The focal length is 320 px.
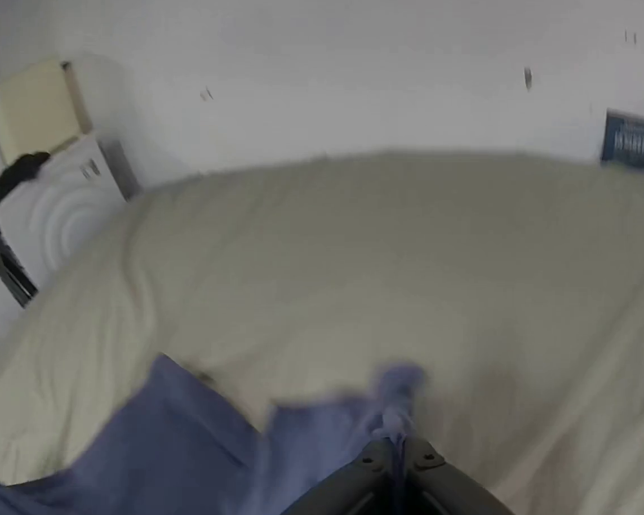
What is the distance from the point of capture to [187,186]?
3.379 feet

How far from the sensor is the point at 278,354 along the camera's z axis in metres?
0.343

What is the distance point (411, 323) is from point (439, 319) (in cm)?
3.1

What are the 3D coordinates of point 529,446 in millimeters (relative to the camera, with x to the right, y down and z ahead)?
(162, 151, 186)

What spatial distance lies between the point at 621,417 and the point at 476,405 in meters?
0.142

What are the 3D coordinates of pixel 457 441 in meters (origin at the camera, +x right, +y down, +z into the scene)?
(0.106, 0.150, 0.213)

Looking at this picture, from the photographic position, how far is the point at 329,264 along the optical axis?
17.63 inches

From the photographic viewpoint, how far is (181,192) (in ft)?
3.261

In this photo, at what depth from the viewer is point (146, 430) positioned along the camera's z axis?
0.956 ft

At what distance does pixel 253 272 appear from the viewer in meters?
0.483

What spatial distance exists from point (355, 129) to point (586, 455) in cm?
90.3

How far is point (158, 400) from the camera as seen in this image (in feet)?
1.051

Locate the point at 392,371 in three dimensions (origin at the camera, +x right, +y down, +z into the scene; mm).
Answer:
(65, 108, 284)

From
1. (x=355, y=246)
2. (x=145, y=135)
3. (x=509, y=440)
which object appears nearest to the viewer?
(x=509, y=440)

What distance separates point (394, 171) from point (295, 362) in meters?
0.504

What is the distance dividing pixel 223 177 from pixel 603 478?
108.6cm

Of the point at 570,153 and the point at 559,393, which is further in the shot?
the point at 570,153

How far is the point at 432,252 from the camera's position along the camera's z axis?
412 mm

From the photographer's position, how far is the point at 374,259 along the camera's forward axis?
432 mm

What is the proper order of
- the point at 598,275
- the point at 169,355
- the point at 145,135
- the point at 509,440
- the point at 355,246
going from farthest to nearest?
1. the point at 145,135
2. the point at 355,246
3. the point at 169,355
4. the point at 598,275
5. the point at 509,440

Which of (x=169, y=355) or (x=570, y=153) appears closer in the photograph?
(x=169, y=355)

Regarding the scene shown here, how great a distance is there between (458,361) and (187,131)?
117.2 centimetres

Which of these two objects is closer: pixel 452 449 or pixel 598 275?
pixel 452 449
